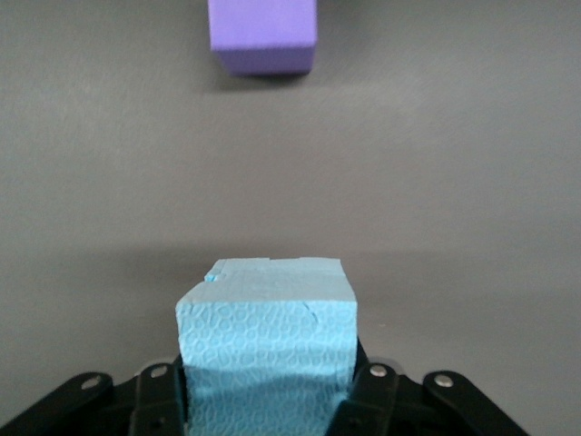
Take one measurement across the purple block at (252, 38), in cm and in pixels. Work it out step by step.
True size ≈ 6.1 cm
Edges: (210, 38), (317, 38)
Size in pixels = 317 − 210 = 107 px
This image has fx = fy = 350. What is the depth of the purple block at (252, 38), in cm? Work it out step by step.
Distance from the camera = focal length × true size / size in pixels = 350 × 6.1 / 107 = 20.0 cm
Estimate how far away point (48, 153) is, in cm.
27.0
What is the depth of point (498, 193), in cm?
27.3
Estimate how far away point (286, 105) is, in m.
0.26
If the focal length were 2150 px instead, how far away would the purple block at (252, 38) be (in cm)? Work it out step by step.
Distance from the camera = focal length × true size / size in pixels = 2150 × 6.1 / 107 = 122.6 cm
